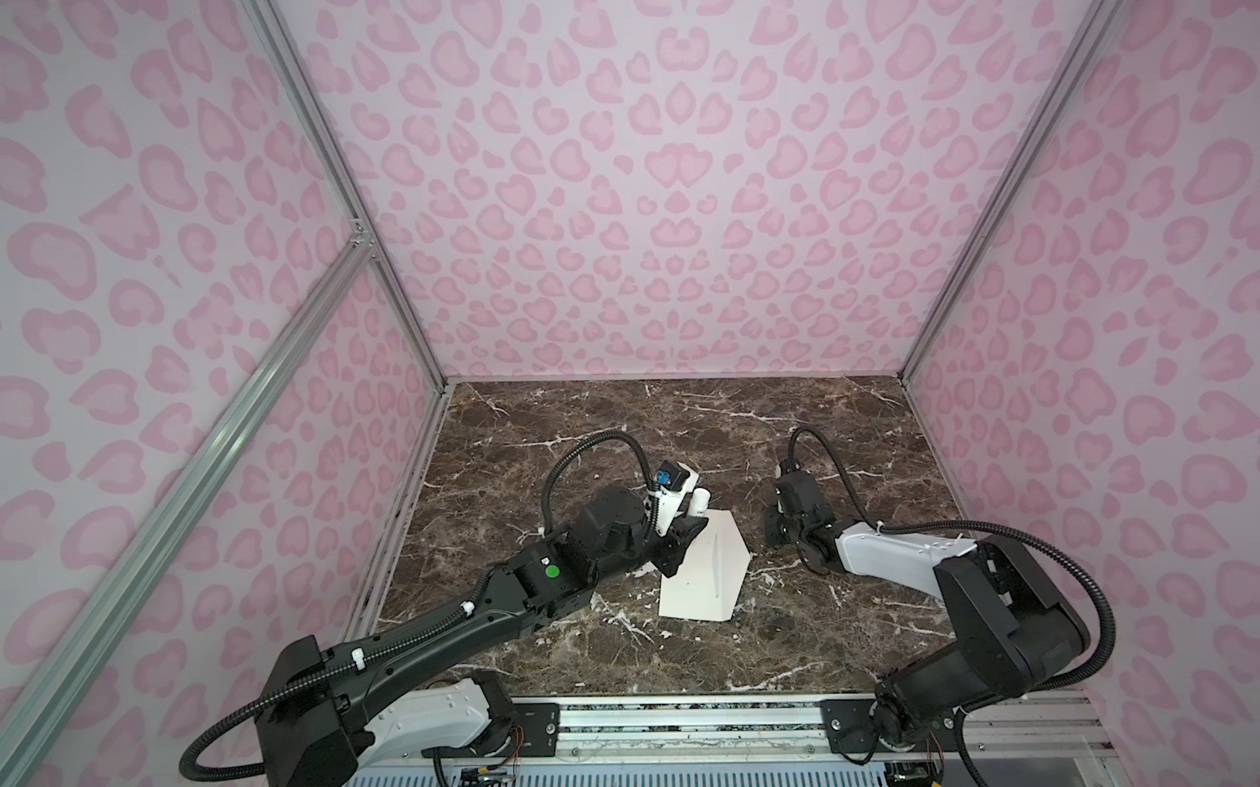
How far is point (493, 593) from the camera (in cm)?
50.4
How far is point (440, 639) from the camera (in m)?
0.459
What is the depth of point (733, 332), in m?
1.177
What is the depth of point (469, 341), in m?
1.185
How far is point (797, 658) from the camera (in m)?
0.816
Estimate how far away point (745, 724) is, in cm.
76.3
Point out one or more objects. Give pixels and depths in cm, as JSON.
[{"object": "white glue stick", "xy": [701, 500], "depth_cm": 69.0}, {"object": "cream white envelope", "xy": [707, 582], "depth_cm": 89.5}, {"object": "metal base rail", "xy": [764, 727], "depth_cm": 76.0}]
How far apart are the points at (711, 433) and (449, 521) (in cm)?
58.6
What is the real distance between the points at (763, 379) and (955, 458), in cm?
46.1
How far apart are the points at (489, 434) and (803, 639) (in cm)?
77.0
